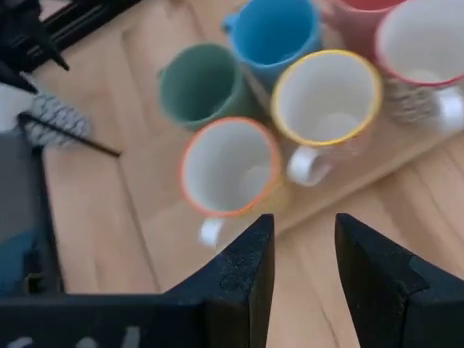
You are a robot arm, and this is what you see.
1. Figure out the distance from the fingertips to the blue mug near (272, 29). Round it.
That's about 29 cm.
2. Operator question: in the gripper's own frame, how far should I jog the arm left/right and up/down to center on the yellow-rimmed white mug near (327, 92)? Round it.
The gripper should go 3 cm to the right and 2 cm up.
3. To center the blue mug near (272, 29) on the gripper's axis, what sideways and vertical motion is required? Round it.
In the end effector's frame, pointing the fingers straight at the blue mug near (272, 29) calls for a shift of 2 cm to the left and 8 cm up.
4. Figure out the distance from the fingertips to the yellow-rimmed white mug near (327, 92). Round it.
That's about 20 cm.
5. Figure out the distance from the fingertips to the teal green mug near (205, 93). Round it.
That's about 29 cm.
